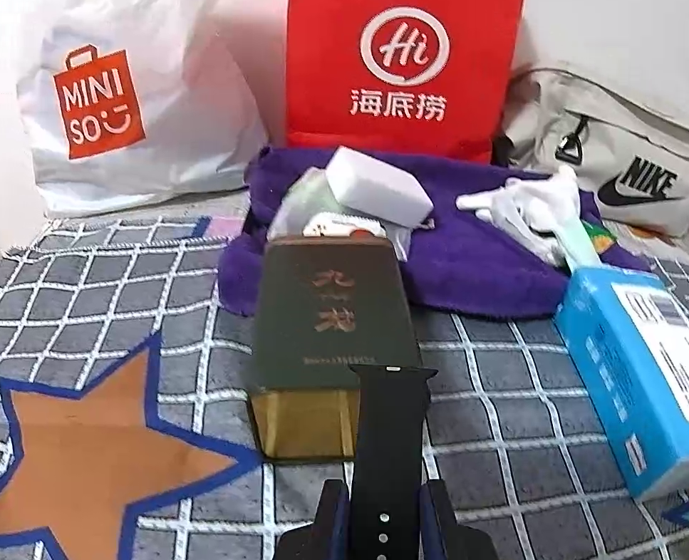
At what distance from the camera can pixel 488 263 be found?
14.09 inches

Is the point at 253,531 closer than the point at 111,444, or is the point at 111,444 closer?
the point at 253,531

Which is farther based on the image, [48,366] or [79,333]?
[79,333]

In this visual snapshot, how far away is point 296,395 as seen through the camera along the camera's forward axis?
0.582 ft

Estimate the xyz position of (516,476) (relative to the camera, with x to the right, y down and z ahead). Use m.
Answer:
(0.094, 0.104, 0.207)

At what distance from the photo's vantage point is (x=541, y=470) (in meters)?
0.210

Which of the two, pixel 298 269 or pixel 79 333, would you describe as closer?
pixel 298 269

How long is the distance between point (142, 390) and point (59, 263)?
0.184 metres

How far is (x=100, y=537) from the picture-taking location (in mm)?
165

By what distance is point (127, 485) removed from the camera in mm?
191

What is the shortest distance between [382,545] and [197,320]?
219 mm

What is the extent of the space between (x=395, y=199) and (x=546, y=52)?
37.1cm

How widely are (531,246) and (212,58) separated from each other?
0.335 meters

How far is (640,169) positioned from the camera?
1.438 feet

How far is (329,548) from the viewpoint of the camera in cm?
7.9

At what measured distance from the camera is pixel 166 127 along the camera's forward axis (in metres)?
0.353

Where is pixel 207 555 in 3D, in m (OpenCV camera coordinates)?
(-0.067, 0.122, 0.166)

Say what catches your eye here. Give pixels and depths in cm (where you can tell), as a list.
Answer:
- dark green box (330, 344): 19.4 cm
- purple towel (462, 258)
- checked bedspread (533, 415): 24.0 cm
- black watch strap (380, 551): 10.2 cm
